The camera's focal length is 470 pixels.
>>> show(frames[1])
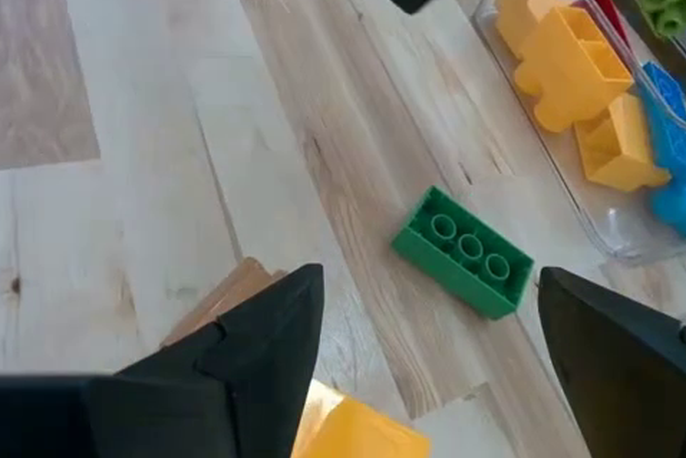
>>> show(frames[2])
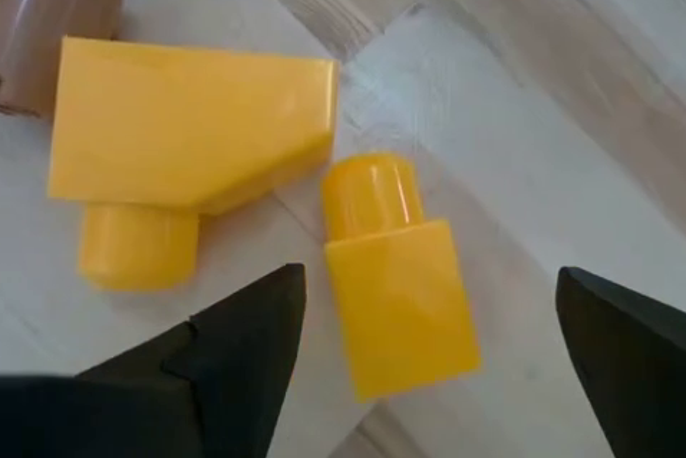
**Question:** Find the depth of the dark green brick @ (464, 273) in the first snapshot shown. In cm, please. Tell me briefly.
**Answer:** Somewhere near 21.4 cm.

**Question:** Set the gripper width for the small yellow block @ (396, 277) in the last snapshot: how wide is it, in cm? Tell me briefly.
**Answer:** I'd put it at 3.1 cm.

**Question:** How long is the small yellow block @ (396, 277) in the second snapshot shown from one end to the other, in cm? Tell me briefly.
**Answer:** Best guess, 5.9 cm.

